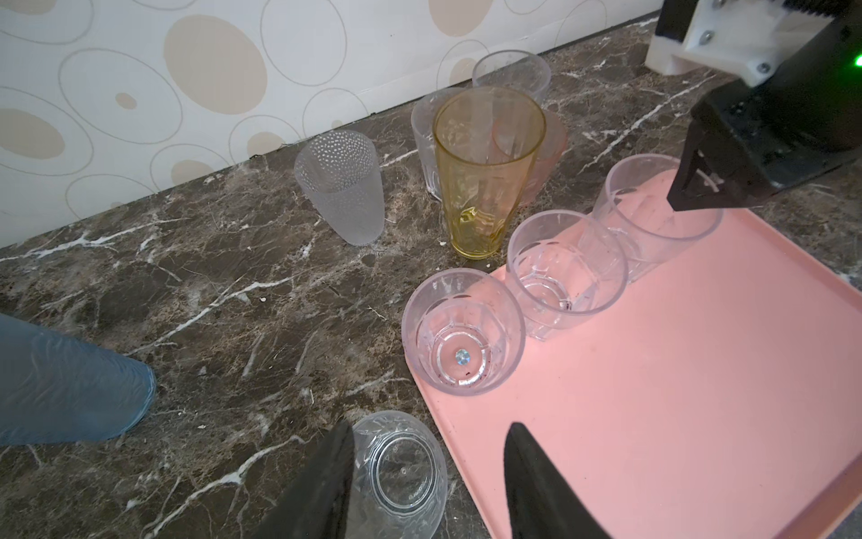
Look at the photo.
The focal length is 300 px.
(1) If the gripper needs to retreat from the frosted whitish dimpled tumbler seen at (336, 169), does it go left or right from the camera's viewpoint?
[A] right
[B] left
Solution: A
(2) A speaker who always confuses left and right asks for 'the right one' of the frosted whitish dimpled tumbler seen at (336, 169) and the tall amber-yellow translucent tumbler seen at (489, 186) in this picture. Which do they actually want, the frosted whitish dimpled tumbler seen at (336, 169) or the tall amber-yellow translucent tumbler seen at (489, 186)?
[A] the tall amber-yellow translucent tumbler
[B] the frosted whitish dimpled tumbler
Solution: B
